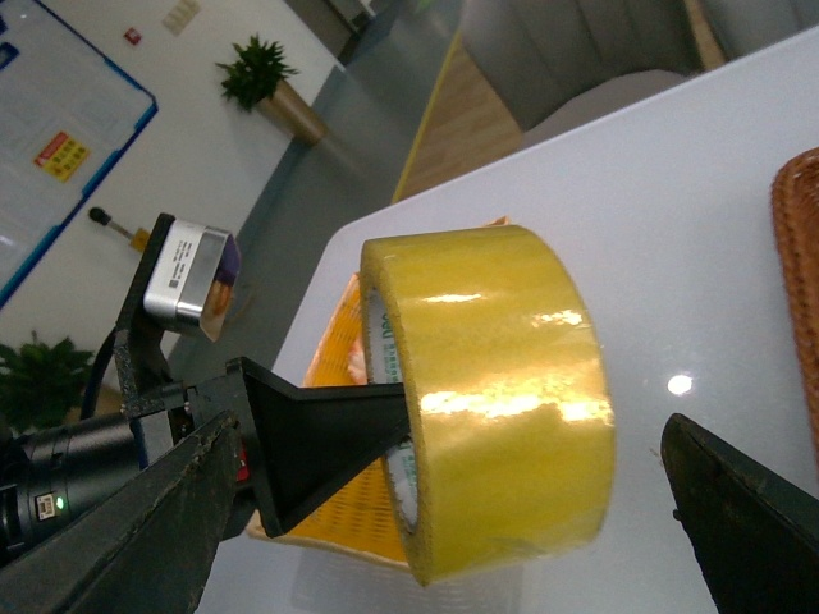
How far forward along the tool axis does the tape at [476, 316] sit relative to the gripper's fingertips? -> Approximately 0.7 inches.
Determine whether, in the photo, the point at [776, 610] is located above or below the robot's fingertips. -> Below.
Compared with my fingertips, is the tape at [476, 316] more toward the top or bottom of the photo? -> Top.
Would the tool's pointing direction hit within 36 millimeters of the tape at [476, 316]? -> Yes.
